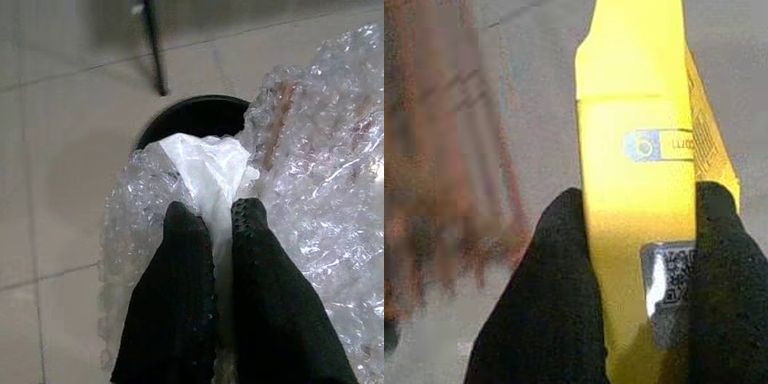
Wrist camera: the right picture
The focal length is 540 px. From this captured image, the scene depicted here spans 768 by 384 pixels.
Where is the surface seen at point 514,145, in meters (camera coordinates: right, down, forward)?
(-0.096, -0.074, 0.835)

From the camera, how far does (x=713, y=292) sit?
7.0 centimetres

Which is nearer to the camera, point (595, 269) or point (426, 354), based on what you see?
point (595, 269)

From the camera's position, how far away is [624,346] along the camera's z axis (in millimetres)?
74

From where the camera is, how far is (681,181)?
82 millimetres

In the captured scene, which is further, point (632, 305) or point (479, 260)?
point (479, 260)

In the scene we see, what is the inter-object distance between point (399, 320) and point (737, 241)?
78.8 cm

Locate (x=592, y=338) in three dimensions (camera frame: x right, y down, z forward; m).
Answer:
(0.002, 0.018, 0.067)

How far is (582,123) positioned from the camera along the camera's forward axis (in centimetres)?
8.6

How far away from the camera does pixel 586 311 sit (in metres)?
0.07

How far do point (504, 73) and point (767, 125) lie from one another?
0.42 meters

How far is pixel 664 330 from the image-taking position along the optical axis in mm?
74

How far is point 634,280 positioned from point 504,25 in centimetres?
89.5

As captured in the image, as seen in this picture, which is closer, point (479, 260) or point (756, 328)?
point (756, 328)

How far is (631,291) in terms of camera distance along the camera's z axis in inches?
2.98

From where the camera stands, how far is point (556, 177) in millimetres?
801

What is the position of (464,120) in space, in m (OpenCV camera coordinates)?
(-0.180, -0.117, 0.864)

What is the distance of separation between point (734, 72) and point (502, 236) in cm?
42.5

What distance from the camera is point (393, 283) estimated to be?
776 millimetres

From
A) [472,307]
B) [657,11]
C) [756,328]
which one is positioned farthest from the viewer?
[472,307]

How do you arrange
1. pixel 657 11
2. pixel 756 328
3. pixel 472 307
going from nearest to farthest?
pixel 756 328 → pixel 657 11 → pixel 472 307
